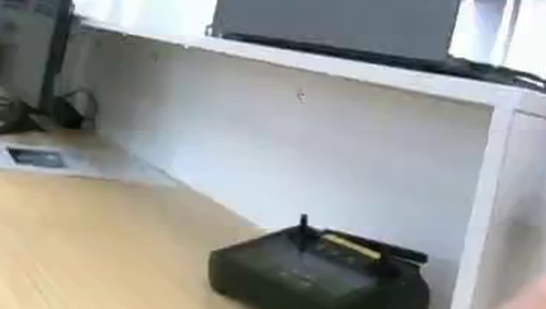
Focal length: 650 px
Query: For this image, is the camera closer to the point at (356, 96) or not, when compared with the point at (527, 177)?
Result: No
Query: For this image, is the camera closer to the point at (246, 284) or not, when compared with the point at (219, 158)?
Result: Yes
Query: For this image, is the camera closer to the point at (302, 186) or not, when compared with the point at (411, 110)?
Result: No
